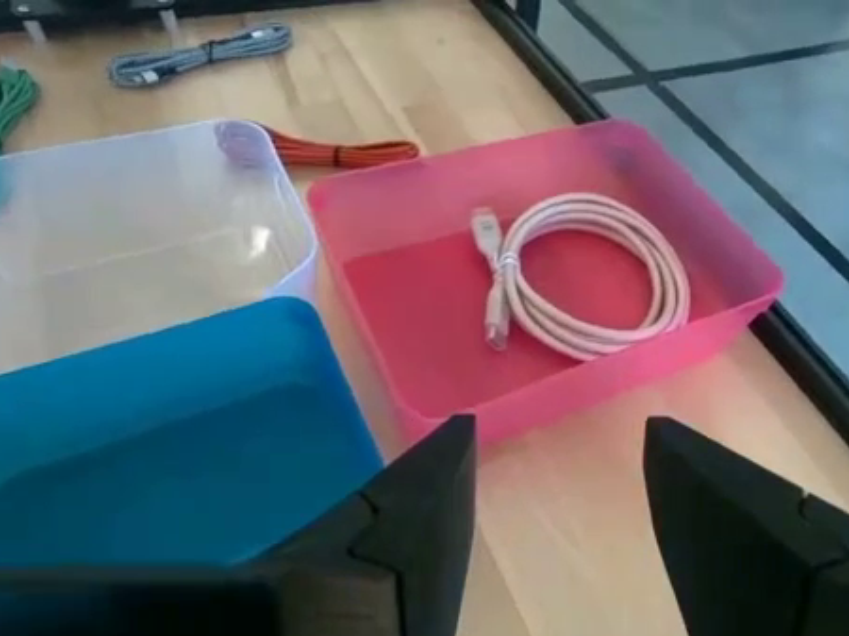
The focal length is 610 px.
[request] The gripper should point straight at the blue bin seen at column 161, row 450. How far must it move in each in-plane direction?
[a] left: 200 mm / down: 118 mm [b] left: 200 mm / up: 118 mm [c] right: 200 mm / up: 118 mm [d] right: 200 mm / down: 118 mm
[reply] [a] left: 200 mm / down: 118 mm
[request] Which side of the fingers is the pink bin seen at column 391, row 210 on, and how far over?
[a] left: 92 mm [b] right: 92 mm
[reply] [a] left: 92 mm
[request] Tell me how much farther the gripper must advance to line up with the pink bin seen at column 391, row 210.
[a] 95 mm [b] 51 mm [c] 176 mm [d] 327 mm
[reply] [d] 327 mm
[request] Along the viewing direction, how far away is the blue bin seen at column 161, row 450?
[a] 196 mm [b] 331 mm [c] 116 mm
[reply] [b] 331 mm
